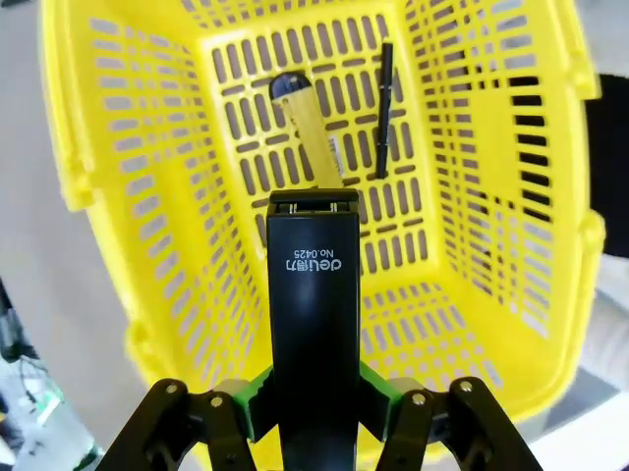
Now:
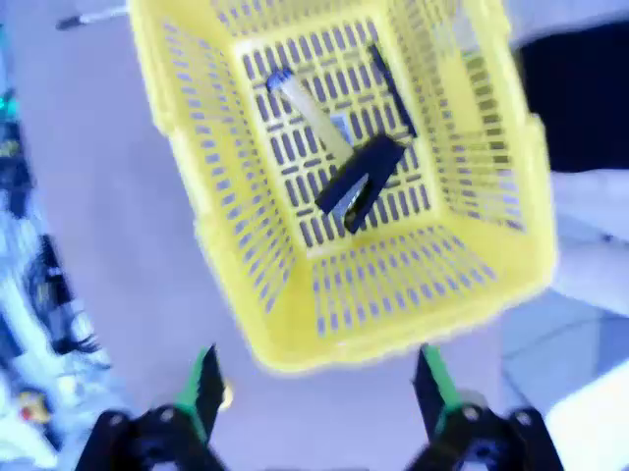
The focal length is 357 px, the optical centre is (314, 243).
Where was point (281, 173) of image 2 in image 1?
[251, 205]
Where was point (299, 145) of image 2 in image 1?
[276, 172]
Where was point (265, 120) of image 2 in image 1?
[235, 136]
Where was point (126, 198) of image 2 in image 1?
[67, 218]
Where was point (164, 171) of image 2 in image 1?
hidden
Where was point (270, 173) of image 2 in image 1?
[237, 204]
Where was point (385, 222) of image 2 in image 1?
[373, 271]
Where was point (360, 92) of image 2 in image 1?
[360, 111]
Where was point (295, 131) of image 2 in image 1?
[272, 154]
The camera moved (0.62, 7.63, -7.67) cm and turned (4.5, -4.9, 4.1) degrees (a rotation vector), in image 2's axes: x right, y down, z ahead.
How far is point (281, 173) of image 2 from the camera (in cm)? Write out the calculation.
Same point in image 1: (251, 205)
Lens distortion: small
Without the rotation = (251, 205) rotated by (-4.5, 4.9, -4.1) degrees = (281, 237)
Disparity in y = 237 - 173 = 64 px
Pixels from centre = 237 - 243 = -6 px
Depth = (focal length · move down - pixels from centre · move ahead) / disparity = (357 · 7.63 - (-6) · (-7.67)) / 64 = (2723.91 - 46.02) / 64 = 2677.89 / 64 = 41.8 cm
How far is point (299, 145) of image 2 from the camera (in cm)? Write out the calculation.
Same point in image 1: (276, 172)
Lens distortion: small
Without the rotation = (276, 172) rotated by (-4.5, 4.9, -4.1) degrees = (303, 203)
Disparity in y = 203 - 145 = 58 px
Pixels from centre = 203 - 243 = -40 px
Depth = (focal length · move down - pixels from centre · move ahead) / disparity = (357 · 7.63 - (-40) · (-7.67)) / 58 = (2723.91 - 306.8) / 58 = 2417.11 / 58 = 41.7 cm
